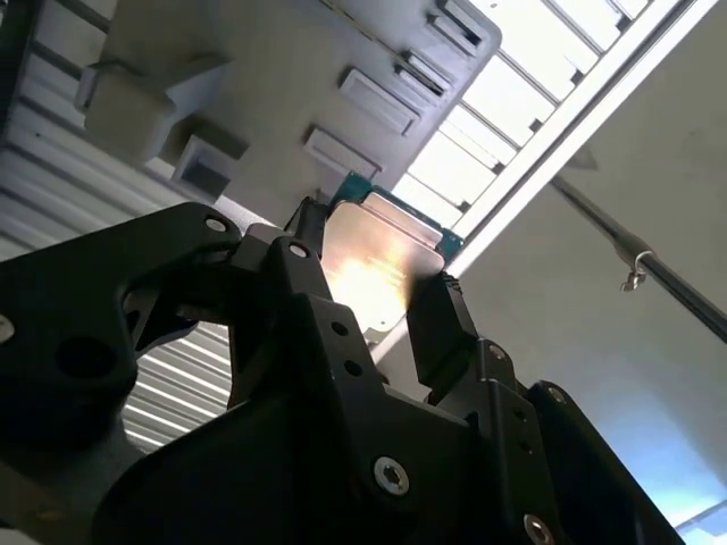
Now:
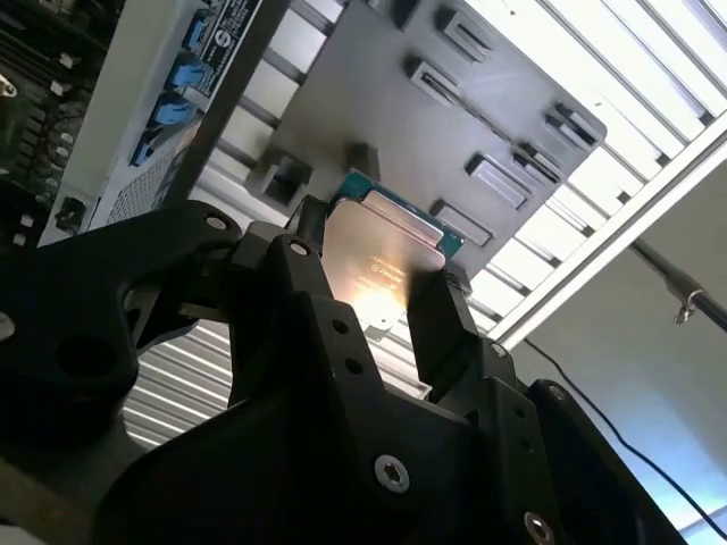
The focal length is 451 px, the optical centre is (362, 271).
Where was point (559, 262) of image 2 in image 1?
[468, 207]
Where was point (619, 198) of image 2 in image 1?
[531, 127]
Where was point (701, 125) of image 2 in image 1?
[617, 32]
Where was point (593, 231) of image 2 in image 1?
[503, 166]
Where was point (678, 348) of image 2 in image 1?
[663, 340]
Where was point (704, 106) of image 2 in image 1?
[620, 8]
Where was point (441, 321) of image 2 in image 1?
on the gripper
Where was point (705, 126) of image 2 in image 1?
[621, 32]
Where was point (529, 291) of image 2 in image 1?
hidden
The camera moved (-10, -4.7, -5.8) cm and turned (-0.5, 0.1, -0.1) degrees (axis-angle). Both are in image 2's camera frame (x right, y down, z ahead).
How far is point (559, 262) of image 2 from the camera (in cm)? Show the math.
Match in image 1: (468, 207)
Lens distortion: small
Without the rotation = (468, 207) rotated by (0.5, -0.1, 0.1) degrees = (467, 203)
Parallax in x = 467 − 559 = -92 px
Pixels from centre = 467 − 362 = 105 px
Depth = (focal length × move right − pixels from centre × move ahead) ÷ parallax = (451 × (-10) − 105 × (-5.8)) ÷ (-92) = (-4510 − (-609)) ÷ (-92) = -3901 ÷ (-92) = 42.4 cm
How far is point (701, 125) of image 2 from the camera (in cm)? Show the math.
Match in image 1: (617, 32)
Lens distortion: small
Without the rotation = (617, 32) rotated by (0.5, -0.1, 0.1) degrees = (618, 28)
Parallax in y = 28 − 125 = -97 px
Pixels from centre = 28 − 271 = -243 px
Depth = (focal length × move down − pixels from centre × move ahead) ÷ parallax = (451 × (-4.7) − (-243) × (-5.8)) ÷ (-97) = (-2119.7 − 1409.4) ÷ (-97) = -3529.1 ÷ (-97) = 36.4 cm
